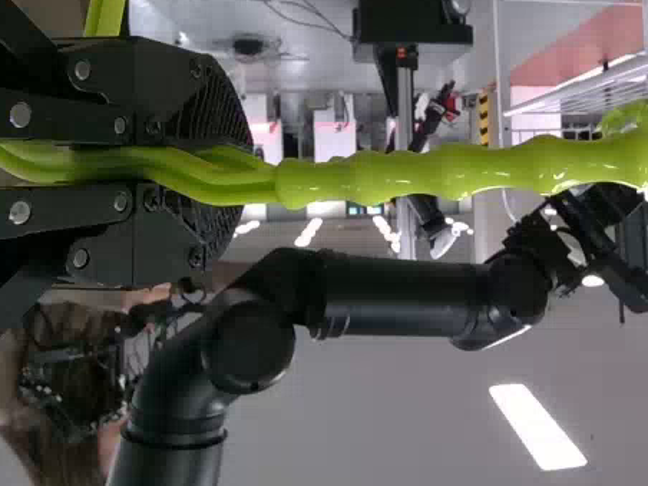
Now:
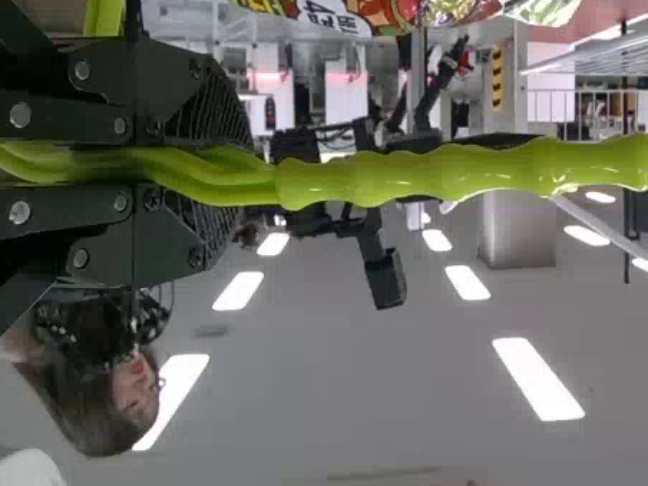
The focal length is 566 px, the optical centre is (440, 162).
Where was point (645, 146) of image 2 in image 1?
moved
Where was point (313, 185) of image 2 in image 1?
moved
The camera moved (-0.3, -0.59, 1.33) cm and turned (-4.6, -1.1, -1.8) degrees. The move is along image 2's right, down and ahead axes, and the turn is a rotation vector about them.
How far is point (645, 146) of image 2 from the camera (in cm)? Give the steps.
In image 1: it moved, so can't triangulate
Depth by eye ≈ 13.1 cm
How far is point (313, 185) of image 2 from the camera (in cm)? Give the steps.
In image 1: it moved, so can't triangulate
Depth by eye ≈ 13.7 cm
